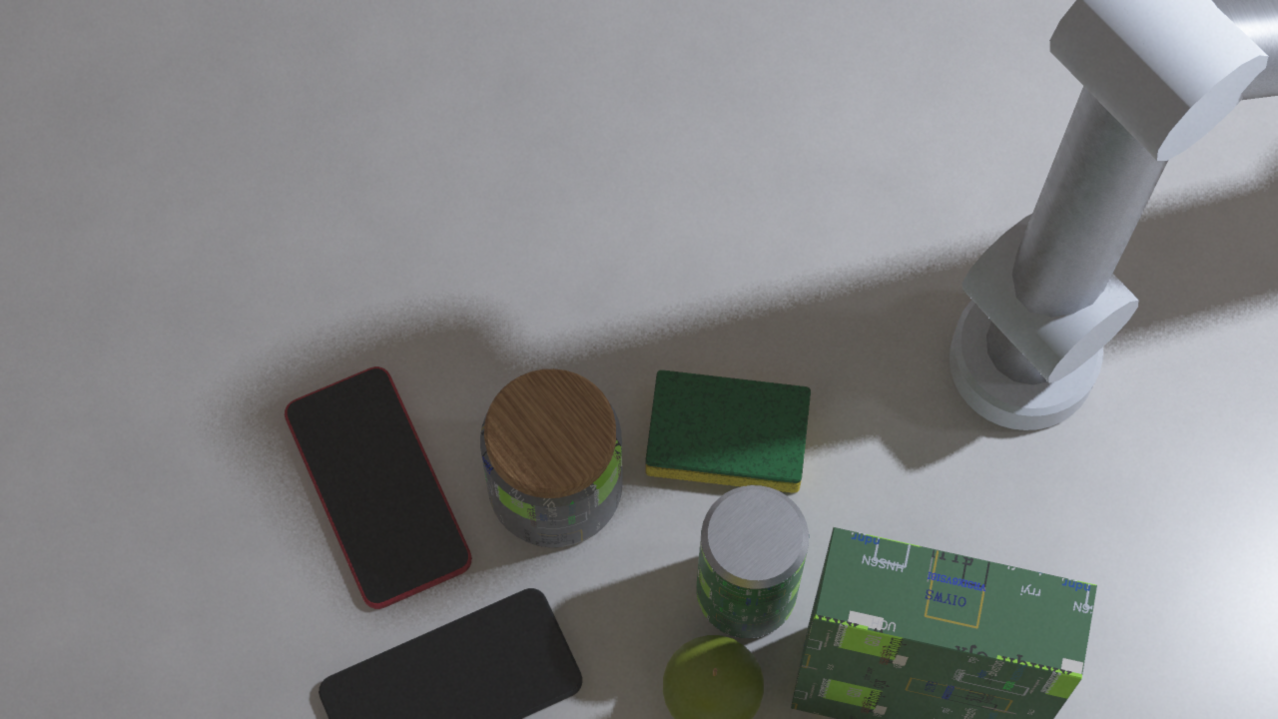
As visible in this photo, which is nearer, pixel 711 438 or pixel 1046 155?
pixel 711 438

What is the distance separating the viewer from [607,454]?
147.9 cm

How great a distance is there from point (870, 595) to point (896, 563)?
2.4 cm

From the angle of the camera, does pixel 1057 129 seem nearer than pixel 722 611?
No

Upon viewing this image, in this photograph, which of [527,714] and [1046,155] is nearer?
[527,714]

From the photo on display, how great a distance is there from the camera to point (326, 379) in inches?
63.57

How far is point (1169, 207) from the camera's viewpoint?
5.462ft

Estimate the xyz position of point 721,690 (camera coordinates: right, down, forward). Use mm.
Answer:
(51, 205, 1476)

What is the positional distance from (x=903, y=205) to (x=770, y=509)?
310 mm

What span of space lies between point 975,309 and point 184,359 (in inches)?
21.17

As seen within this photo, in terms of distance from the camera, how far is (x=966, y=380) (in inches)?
62.29

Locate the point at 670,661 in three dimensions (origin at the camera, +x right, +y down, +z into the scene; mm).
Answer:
(20, 190, 1500)

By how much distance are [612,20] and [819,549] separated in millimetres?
423

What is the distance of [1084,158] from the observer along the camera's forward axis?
1.303 metres

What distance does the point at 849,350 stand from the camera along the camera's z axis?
63.93 inches

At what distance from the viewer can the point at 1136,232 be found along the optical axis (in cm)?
165.8

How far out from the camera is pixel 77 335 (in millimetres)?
1627
